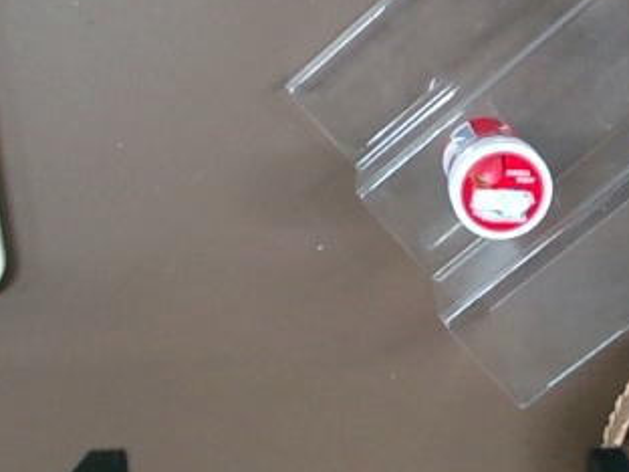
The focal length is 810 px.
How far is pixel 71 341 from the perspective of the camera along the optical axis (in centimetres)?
65.9

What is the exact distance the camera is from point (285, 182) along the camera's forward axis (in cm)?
59.7

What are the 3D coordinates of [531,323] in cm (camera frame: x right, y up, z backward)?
(15.3, -6.2, -55.7)

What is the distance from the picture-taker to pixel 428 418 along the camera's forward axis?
0.651 m

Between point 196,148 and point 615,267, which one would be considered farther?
point 196,148

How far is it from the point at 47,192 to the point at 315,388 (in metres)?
0.252

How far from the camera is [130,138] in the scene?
599 mm

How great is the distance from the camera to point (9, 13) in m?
0.576

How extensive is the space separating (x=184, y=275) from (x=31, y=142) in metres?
0.146

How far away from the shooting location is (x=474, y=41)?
1.805ft

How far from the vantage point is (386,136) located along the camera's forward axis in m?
0.573

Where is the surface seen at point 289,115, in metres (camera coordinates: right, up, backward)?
(-0.018, 0.087, -0.581)

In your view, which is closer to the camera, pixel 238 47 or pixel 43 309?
pixel 238 47

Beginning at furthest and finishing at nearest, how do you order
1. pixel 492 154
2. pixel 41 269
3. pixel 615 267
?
pixel 41 269
pixel 615 267
pixel 492 154

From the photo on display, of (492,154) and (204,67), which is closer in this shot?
(492,154)

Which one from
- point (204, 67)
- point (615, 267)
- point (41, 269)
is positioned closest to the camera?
point (615, 267)

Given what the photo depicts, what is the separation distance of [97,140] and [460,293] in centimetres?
28.4

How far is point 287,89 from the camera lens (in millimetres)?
577

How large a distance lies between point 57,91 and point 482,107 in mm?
304

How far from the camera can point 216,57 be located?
57.3 centimetres

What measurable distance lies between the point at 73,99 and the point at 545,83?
0.339 m

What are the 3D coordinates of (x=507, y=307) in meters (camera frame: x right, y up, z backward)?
(0.138, -0.052, -0.569)

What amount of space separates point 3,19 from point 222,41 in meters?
0.150
